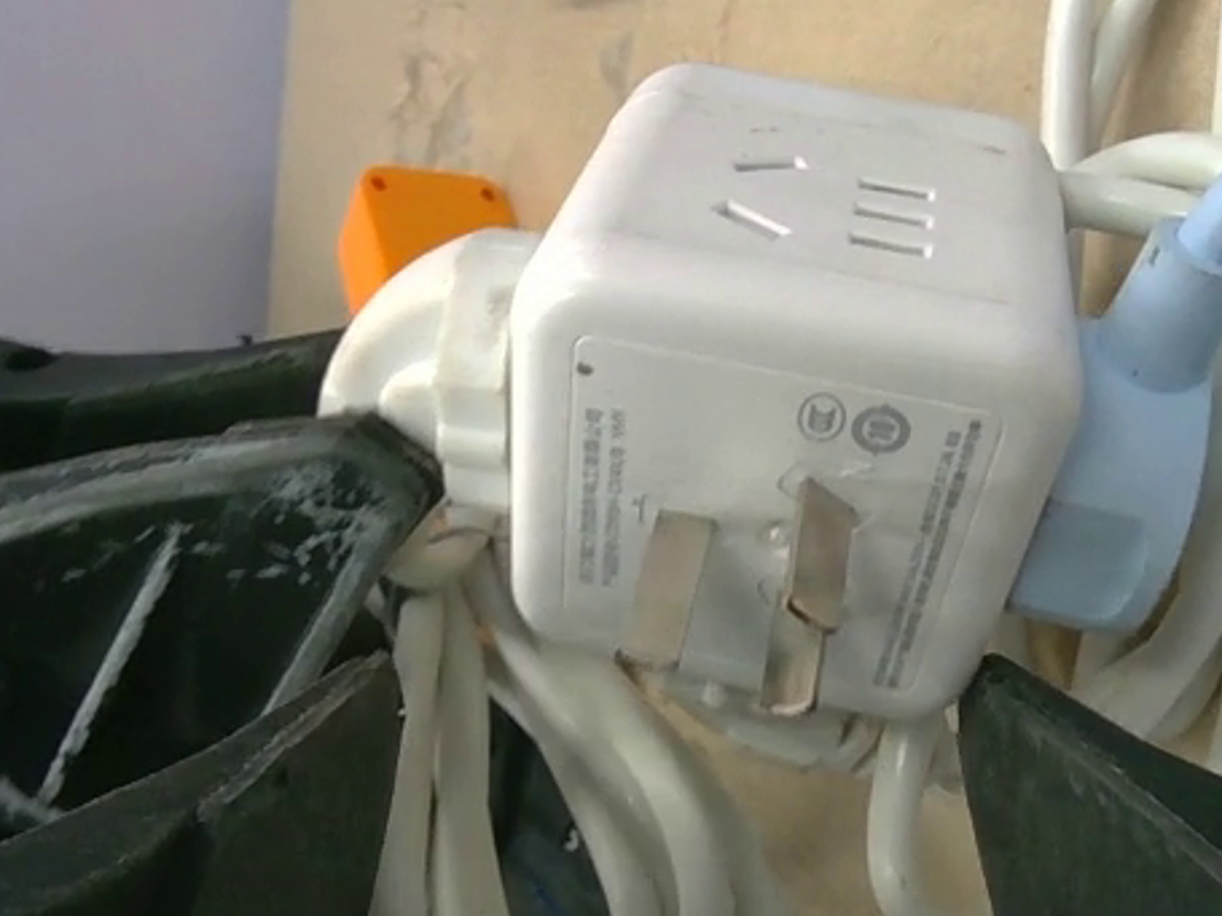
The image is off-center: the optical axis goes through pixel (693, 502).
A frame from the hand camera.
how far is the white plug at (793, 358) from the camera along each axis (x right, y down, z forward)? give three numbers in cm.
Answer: (0.9, -1.3, 10.6)
